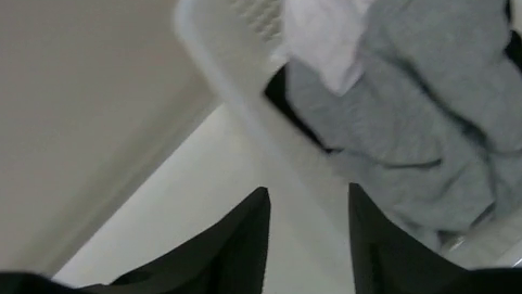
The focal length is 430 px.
Q: I need the distance between the fingertips and the grey garment at (442, 130). Roughly is fine.
A: 6 inches
